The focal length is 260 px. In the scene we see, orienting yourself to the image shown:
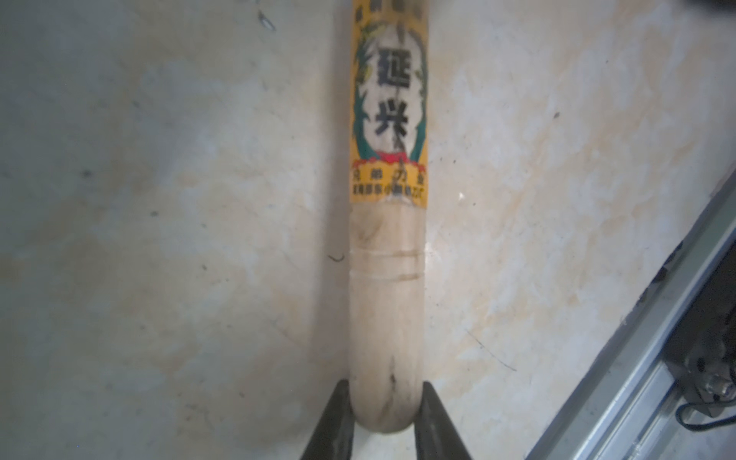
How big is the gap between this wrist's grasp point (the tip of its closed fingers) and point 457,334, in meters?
0.038

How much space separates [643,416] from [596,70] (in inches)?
7.50

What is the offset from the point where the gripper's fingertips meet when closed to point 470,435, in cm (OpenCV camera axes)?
(4.3, 3.2, 2.2)

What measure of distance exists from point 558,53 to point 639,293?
129 mm

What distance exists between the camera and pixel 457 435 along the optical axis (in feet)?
0.224

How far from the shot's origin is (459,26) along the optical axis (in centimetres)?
8.9

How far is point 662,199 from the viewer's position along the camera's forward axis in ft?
0.455

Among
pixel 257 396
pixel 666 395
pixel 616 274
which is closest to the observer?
pixel 257 396

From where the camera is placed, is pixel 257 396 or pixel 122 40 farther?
pixel 257 396

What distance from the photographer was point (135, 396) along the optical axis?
0.073 metres

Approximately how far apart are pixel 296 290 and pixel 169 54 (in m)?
0.068

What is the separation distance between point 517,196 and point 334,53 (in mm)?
85

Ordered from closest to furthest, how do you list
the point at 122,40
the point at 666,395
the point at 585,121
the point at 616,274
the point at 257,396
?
the point at 122,40, the point at 257,396, the point at 585,121, the point at 616,274, the point at 666,395

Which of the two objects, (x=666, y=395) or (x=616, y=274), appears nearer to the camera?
(x=616, y=274)

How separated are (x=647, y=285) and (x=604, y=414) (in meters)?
0.073

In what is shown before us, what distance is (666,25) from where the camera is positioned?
12.1 centimetres

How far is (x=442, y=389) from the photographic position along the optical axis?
0.356 ft

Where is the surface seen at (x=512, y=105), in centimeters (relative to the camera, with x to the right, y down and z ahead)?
(5.3, -5.1, 10.1)

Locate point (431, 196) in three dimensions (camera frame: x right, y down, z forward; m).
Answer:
(0.020, -0.016, 0.095)

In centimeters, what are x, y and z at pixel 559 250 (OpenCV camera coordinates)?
(8.5, 0.3, 11.9)

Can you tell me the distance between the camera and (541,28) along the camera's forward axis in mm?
100

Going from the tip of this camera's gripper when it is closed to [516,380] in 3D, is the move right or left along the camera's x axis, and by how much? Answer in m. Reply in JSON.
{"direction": "right", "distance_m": 0.066}

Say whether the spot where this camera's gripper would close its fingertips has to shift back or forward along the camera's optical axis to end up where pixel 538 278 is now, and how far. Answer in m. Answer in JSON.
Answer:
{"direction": "forward", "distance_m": 0.022}

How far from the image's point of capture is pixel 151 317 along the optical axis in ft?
0.236

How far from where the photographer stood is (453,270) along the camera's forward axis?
0.103m

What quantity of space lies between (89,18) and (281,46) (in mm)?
42

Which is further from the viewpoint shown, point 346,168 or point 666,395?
point 666,395
